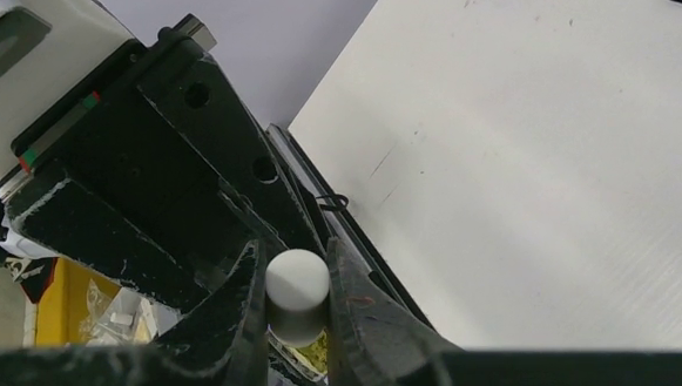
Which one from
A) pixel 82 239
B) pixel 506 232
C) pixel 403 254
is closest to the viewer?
pixel 82 239

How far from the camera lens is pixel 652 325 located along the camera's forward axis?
1.065 ft

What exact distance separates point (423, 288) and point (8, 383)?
0.442 metres

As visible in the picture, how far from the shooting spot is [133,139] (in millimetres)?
151

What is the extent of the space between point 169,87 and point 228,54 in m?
0.577

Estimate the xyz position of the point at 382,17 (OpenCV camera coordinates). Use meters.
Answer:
(0.052, -0.228, 0.658)

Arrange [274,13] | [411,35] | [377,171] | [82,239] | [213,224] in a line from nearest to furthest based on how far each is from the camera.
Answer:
[82,239] < [213,224] < [377,171] < [411,35] < [274,13]

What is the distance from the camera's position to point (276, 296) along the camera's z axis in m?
0.111

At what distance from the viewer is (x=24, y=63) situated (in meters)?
0.132

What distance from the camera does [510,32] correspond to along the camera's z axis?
1.618 ft

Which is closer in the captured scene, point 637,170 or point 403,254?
point 637,170

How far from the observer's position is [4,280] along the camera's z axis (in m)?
2.929

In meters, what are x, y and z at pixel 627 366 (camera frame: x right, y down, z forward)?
(0.019, 0.011, 0.035)

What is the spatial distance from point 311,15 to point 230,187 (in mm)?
594

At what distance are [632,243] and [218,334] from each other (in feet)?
1.133

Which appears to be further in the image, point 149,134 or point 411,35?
point 411,35

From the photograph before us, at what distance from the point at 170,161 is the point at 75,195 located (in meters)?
0.033

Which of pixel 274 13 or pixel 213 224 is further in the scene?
pixel 274 13

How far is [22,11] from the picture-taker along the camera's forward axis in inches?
4.03

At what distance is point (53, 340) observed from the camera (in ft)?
7.878

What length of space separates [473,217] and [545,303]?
0.321 ft

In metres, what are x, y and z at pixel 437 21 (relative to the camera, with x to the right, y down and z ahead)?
(0.108, -0.193, 0.575)

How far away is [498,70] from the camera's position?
0.487 m
